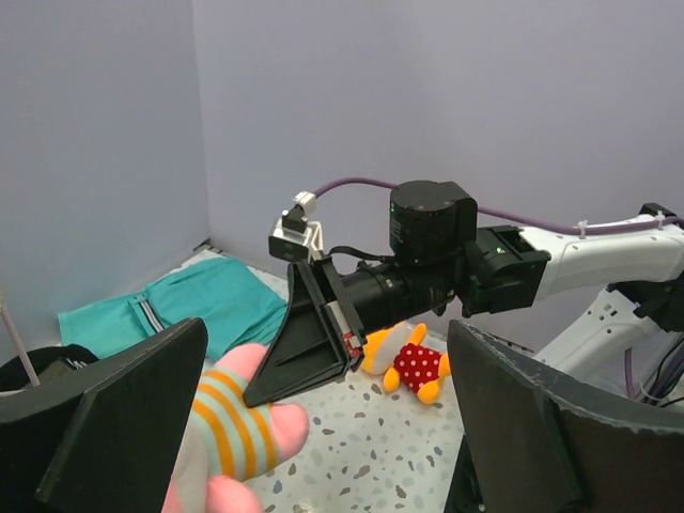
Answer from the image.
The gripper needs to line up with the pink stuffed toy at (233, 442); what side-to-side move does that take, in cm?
It's 6.9cm to the left.
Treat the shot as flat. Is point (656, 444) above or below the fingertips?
In the shot, point (656, 444) is below the fingertips.
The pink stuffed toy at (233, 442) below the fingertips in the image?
Yes.
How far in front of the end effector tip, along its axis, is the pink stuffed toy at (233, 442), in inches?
0.5in ahead.
